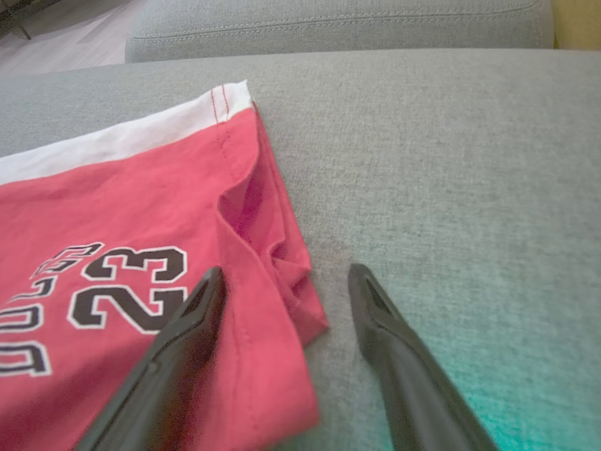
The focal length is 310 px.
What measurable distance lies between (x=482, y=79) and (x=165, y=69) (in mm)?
215

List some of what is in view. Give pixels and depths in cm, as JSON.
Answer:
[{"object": "garment", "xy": [131, 250], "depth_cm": 10.5}]

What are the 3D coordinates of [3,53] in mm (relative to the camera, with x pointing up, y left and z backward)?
(933, 1595, -1569)

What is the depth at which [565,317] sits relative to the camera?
0.085 meters

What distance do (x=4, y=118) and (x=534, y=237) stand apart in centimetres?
34.5

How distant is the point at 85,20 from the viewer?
1649 mm

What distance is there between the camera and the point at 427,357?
0.070m

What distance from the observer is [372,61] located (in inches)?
7.85

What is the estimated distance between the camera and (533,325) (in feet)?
0.279

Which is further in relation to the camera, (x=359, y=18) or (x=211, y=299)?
(x=359, y=18)

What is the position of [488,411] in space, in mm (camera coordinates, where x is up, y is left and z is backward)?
(-46, -47, -74)

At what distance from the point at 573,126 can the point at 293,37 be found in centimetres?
31.9

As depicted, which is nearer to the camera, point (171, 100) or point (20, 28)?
point (171, 100)

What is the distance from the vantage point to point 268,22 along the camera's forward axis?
37.5 cm

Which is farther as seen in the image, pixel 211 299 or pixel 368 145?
pixel 368 145

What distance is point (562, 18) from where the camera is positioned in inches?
13.87

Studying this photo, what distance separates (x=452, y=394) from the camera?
6.2 cm

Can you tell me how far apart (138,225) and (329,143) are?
3.51 inches
